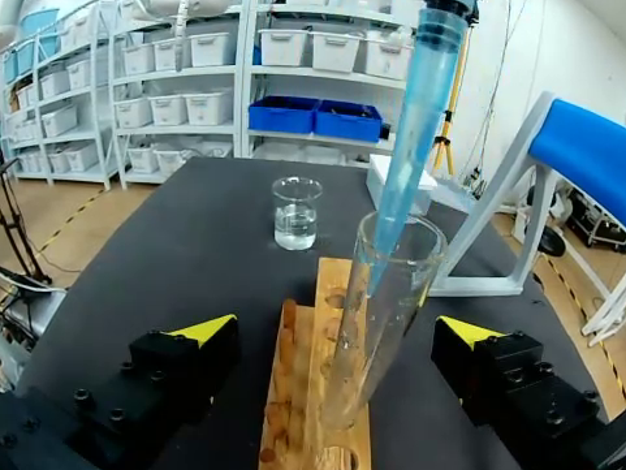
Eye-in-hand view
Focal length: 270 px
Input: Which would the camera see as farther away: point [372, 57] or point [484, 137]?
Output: point [484, 137]
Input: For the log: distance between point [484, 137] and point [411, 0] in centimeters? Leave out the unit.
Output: 141.9
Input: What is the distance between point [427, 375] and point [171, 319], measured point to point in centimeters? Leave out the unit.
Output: 27.2
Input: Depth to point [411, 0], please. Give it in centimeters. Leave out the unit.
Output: 111.7
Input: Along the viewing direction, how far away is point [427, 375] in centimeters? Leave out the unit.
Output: 22.8
